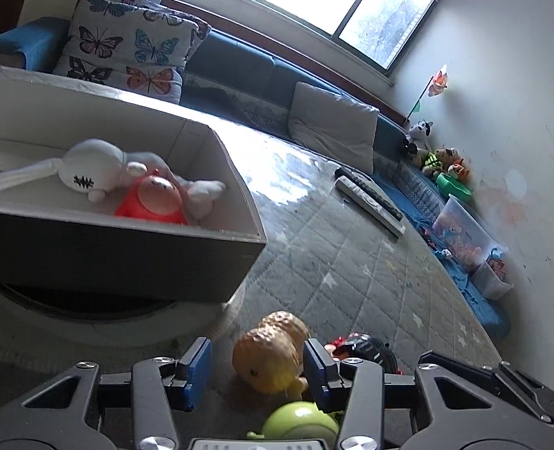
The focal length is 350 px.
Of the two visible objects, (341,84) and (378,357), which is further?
(341,84)

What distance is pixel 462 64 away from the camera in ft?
7.087

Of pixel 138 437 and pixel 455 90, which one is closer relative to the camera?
pixel 138 437

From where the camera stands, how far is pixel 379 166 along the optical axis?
7.375 feet

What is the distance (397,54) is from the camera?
271.3cm

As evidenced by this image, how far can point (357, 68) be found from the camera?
2.612 metres

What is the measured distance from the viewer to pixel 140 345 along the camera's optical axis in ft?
0.655

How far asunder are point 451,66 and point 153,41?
2.145 m

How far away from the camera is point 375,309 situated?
37.5 centimetres

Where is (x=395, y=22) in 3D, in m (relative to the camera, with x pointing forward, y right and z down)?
(2.541, 1.044, -1.800)

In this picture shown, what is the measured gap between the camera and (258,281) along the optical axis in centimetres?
31.0

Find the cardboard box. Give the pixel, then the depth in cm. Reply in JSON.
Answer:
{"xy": [70, 251], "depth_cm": 17.5}

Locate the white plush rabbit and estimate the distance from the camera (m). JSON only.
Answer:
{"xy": [84, 167], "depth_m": 0.248}

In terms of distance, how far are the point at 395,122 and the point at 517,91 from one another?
0.998 m

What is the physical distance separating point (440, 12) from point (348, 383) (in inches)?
130.43

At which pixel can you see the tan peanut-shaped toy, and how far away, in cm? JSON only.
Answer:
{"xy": [273, 359], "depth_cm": 19.9}

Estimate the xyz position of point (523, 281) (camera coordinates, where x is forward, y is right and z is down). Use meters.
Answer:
(1.588, 1.409, 0.274)

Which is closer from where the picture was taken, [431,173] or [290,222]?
[290,222]

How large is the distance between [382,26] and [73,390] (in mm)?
3196

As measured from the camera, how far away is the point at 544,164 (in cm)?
158.4

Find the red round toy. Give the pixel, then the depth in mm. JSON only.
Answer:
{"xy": [152, 202], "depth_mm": 248}
